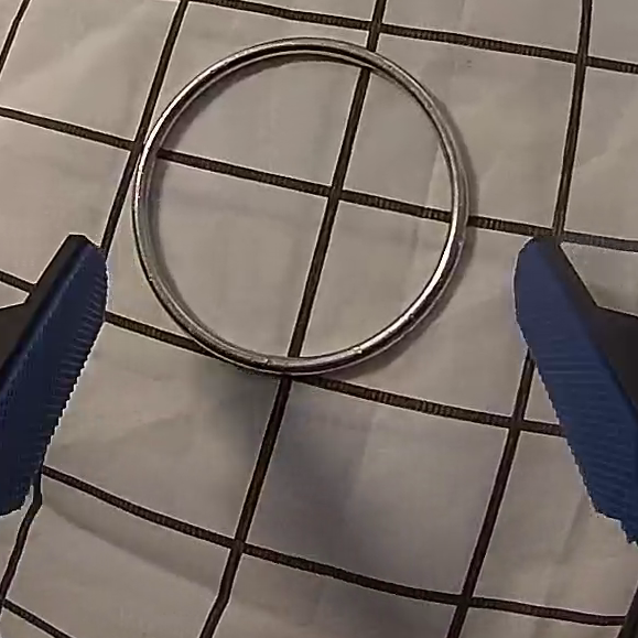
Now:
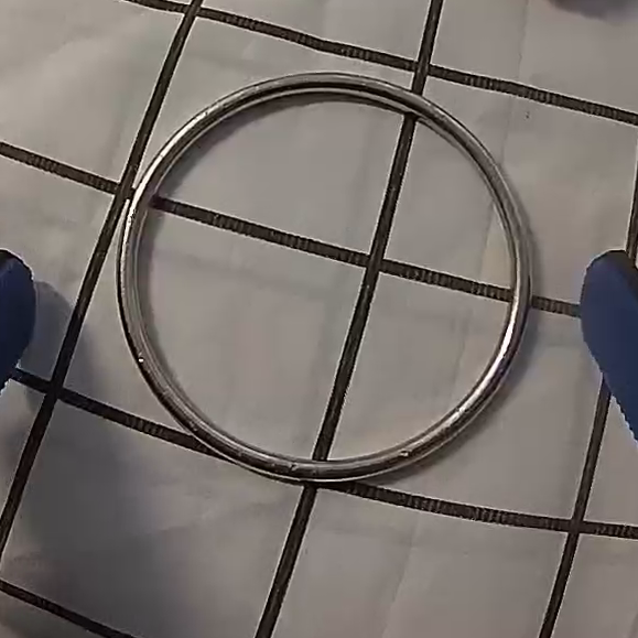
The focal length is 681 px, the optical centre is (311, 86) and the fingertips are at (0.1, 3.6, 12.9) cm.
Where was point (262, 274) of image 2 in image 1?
[245, 205]
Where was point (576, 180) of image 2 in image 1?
[513, 115]
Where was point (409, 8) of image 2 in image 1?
out of view
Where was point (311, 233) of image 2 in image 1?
[284, 171]
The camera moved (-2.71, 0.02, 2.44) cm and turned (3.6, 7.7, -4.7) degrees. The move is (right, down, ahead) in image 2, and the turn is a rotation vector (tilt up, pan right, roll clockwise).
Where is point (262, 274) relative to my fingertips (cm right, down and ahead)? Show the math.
In image 1: (245, 205)
Lens distortion: small
Without the rotation = (245, 205) rotated by (-3.6, -7.7, 4.7) degrees = (138, 243)
Disparity in x = 138 - 262 = -124 px
Pixels from centre = 138 - 311 = -173 px
Depth = (focal length × move right - pixels from centre × move ahead) / disparity = (681 × (-2.71) - (-173) × 2.44) / (-124) = (-1845.51 - (-422.12)) / (-124) = -1423.39 / (-124) = 11.5 cm
Right of the camera = (x - centre x) × depth / focal length = (262 - 311) × 11.5 / 681 = -0.8 cm
Down from the camera = (y - centre y) × depth / focal length = (274 - 86) × 11.5 / 681 = 3.2 cm
Offset = (right, down, depth) - fingertips = (-0.8, 3.2, 11.5) - (0.1, 3.6, 12.9) = (-0.9, -0.4, -1.4) cm
Between the fingers? yes
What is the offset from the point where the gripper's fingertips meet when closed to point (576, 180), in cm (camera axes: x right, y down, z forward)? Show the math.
In image 1: (513, 115)
Lens distortion: significant, but it mostly cancels in the depth
Without the rotation = (513, 115) rotated by (-3.6, -7.7, 4.7) degrees = (413, 169)
Disparity in x = 413 - 576 = -163 px
Pixels from centre = 413 - 311 = 102 px
Depth = (focal length × move right - pixels from centre × move ahead) / disparity = (681 × (-2.71) - 102 × 2.44) / (-163) = (-1845.51 - 248.88) / (-163) = -2094.39 / (-163) = 12.8 cm
Right of the camera ≈ 5.4 cm
Down from the camera ≈ 1.9 cm
Offset = (right, down, depth) - fingertips = (5.4, 1.9, 12.8) - (0.1, 3.6, 12.9) = (5.3, -1.7, -0.1) cm
Between the fingers? no
